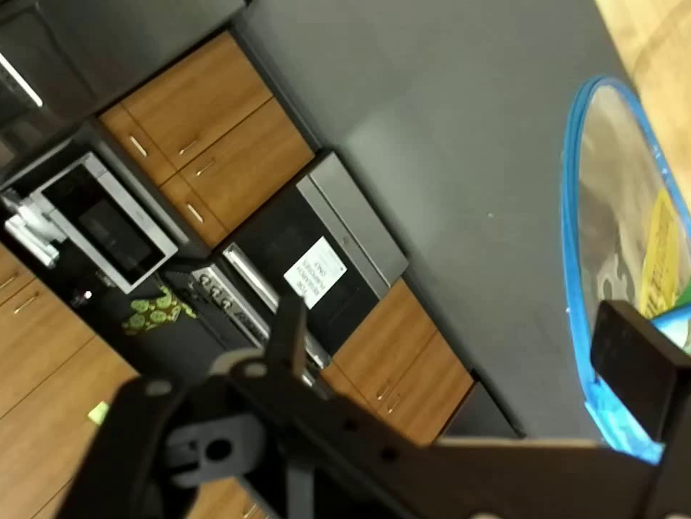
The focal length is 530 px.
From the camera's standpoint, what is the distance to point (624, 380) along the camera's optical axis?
0.14 meters

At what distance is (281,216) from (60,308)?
1.02m

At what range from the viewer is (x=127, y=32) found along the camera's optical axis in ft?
6.39

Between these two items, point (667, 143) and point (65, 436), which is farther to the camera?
point (65, 436)

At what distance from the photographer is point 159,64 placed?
2029mm

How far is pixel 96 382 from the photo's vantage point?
2.35 m

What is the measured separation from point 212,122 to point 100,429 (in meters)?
2.40

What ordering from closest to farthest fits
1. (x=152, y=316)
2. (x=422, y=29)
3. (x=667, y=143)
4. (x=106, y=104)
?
(x=667, y=143), (x=422, y=29), (x=106, y=104), (x=152, y=316)

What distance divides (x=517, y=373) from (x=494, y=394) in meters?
0.44

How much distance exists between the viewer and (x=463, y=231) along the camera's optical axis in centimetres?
241.8

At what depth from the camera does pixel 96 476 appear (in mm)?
83

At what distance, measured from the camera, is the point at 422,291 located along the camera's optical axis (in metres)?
3.05

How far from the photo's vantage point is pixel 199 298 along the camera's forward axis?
103.23 inches

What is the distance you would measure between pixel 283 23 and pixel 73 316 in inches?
60.63

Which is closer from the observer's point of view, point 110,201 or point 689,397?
point 689,397

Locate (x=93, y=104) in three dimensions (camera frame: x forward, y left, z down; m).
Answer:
(1.888, 0.893, -0.548)

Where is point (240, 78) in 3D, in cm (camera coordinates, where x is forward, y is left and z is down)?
(241.1, 47.6, -82.1)

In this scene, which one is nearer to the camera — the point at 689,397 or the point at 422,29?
the point at 689,397

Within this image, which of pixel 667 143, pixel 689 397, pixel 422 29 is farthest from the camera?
pixel 422 29

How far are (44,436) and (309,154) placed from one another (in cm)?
170.2

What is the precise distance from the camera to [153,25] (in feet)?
6.58

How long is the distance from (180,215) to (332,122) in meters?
0.82

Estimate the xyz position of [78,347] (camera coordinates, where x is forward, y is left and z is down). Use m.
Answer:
(2.304, 1.155, 0.381)
